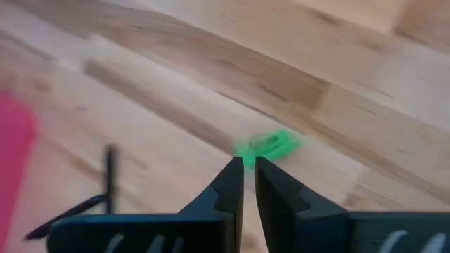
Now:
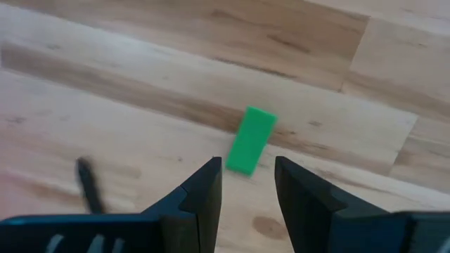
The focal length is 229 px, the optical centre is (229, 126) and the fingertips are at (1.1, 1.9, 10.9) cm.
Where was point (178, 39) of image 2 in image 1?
[199, 76]
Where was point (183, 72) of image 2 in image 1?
[198, 99]
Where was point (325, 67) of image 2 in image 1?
[296, 113]
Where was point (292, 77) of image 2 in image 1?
[271, 116]
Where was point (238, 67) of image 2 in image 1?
[235, 103]
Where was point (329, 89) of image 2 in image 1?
[297, 131]
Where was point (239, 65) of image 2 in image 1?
[235, 101]
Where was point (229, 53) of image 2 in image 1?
[230, 91]
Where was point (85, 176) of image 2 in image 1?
[109, 160]
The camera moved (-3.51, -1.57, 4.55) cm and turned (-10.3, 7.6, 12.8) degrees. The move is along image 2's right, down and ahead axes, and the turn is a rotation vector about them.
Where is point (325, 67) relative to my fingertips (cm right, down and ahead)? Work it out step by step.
In image 1: (296, 113)
Lens distortion: small
Corrected for the turn = (296, 113) rotated by (10.3, -7.6, -12.8) degrees = (257, 61)
Disparity in x = 257 − 325 = -68 px
Pixels from centre = 257 − 229 = 28 px
Depth = (focal length × move right − pixels from centre × move ahead) ÷ disparity = (229 × (-3.51) − 28 × 4.55) ÷ (-68) = (-803.79 − 127.4) ÷ (-68) = -931.19 ÷ (-68) = 13.7 cm
Right of the camera = (x − centre x) × depth ÷ focal length = (325 − 229) × 13.7 ÷ 229 = 5.7 cm
Down from the camera = (y − centre y) × depth ÷ focal length = (67 − 126) × 13.7 ÷ 229 = -3.5 cm
Offset = (right, down, depth) − fingertips = (5.7, -3.5, 13.7) − (1.1, 1.9, 10.9) = (4.6, -5.4, 2.8) cm
Between the fingers? no
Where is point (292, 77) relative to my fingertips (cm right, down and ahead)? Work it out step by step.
In image 1: (271, 116)
Lens distortion: small
Corrected for the turn = (271, 116) rotated by (10.3, -7.6, -12.8) degrees = (233, 69)
Disparity in x = 233 − 292 = -59 px
Pixels from centre = 233 − 229 = 4 px
Depth = (focal length × move right − pixels from centre × move ahead) ÷ disparity = (229 × (-3.51) − 4 × 4.55) ÷ (-59) = (-803.79 − 18.2) ÷ (-59) = -821.99 ÷ (-59) = 13.9 cm
Right of the camera = (x − centre x) × depth ÷ focal length = (292 − 229) × 13.9 ÷ 229 = 3.8 cm
Down from the camera = (y − centre y) × depth ÷ focal length = (77 − 126) × 13.9 ÷ 229 = -3.0 cm
Offset = (right, down, depth) − fingertips = (3.8, -3.0, 13.9) − (1.1, 1.9, 10.9) = (2.7, -4.9, 3.0) cm
Between the fingers? no
